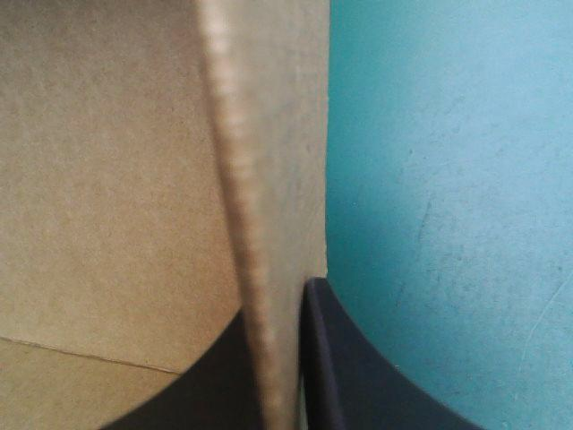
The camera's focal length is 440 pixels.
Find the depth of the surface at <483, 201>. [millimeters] around 292mm
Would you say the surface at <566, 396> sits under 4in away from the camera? no
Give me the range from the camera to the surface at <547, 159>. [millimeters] around 286mm
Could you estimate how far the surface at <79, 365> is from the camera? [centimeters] around 19.7cm
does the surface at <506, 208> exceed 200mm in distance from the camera yes
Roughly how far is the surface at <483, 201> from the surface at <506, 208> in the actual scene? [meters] around 0.014m
